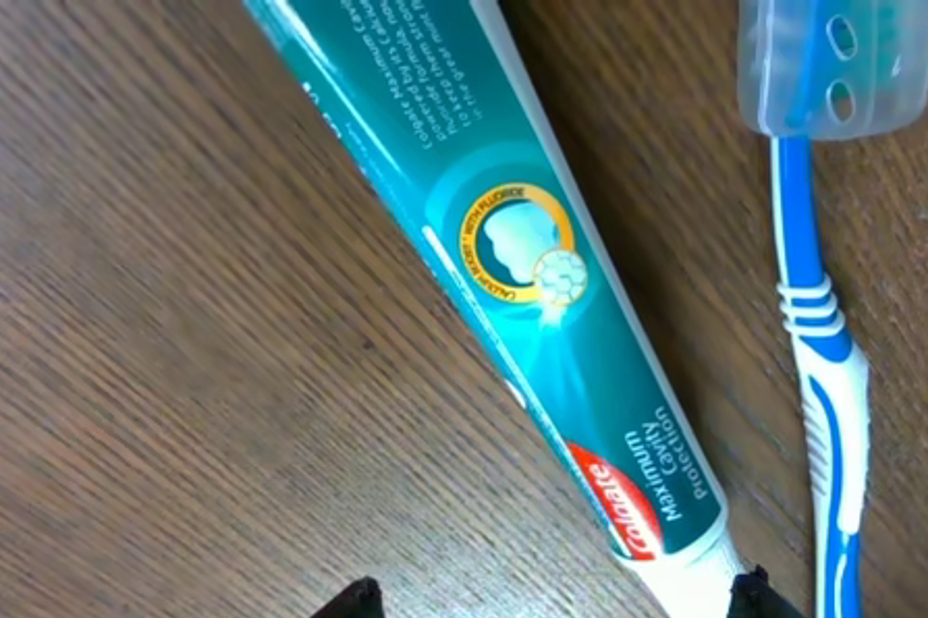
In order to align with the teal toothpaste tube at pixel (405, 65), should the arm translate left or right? left
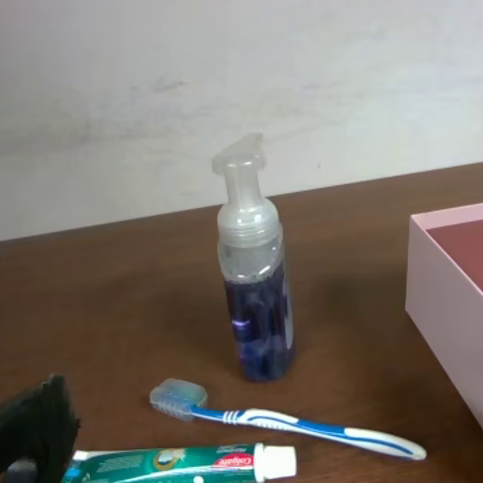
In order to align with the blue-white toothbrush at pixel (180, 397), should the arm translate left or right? left
